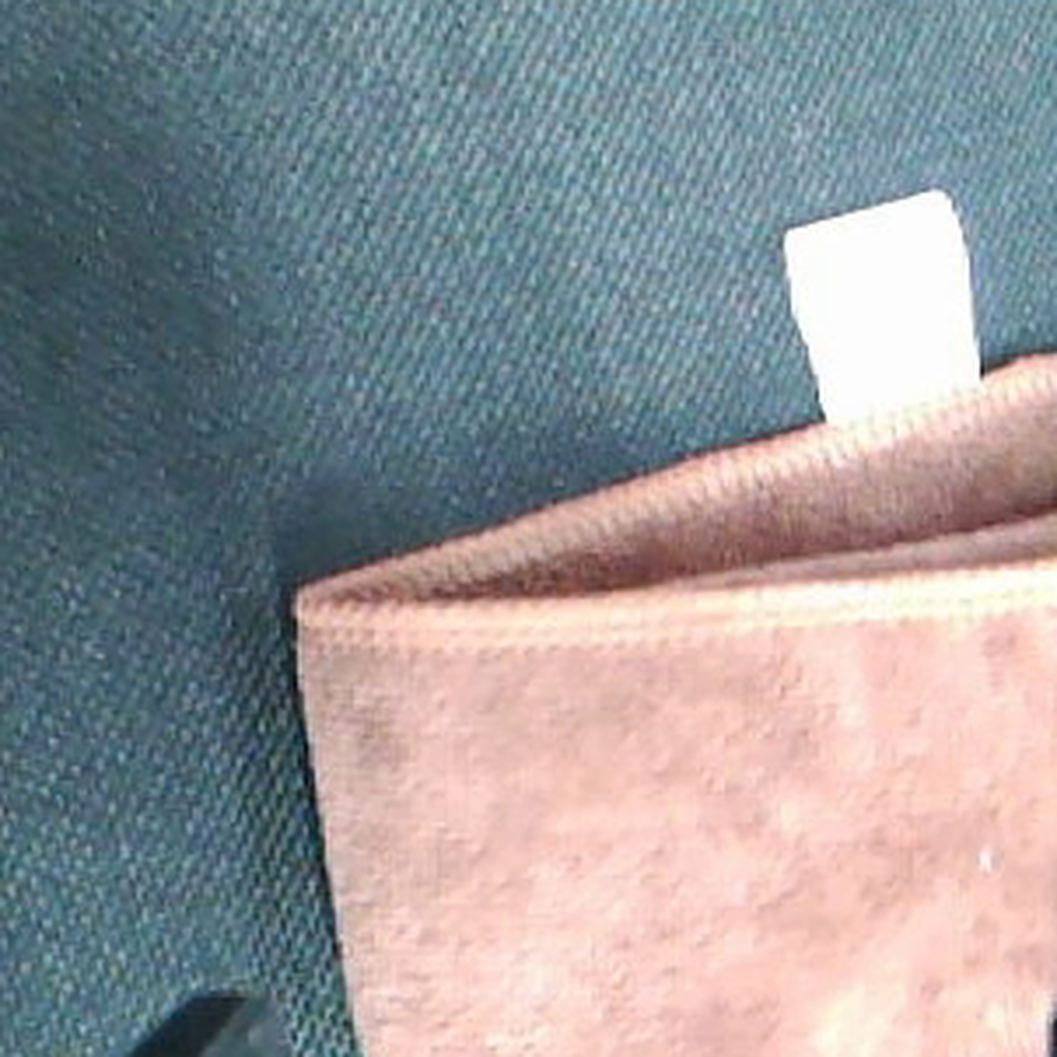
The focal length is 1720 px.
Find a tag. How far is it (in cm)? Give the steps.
Position in the image: (883, 274)
Edges: (861, 210), (913, 402)
Apparent span = √((913 - 861)² + (402 - 210)²) = 199 px
Physical span ≈ 2.7 cm
Distance = focal length · physical span / apparent span = 1720 · 2.7 / 199 = 23.3 cm
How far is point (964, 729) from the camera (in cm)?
24.7
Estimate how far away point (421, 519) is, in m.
0.216
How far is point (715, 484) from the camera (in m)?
0.230
